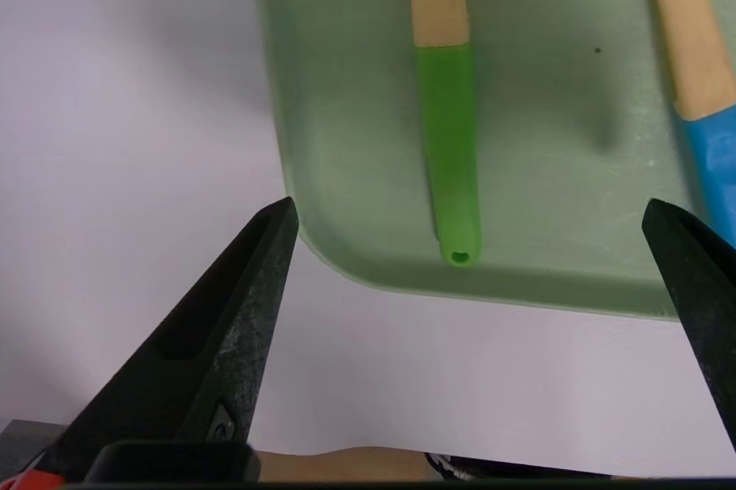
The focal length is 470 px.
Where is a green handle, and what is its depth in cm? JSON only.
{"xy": [448, 152], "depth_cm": 13.7}
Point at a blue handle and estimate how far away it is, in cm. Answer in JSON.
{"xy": [729, 165], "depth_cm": 12.8}
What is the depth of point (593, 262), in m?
0.169
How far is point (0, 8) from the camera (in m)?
0.140
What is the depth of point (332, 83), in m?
0.141
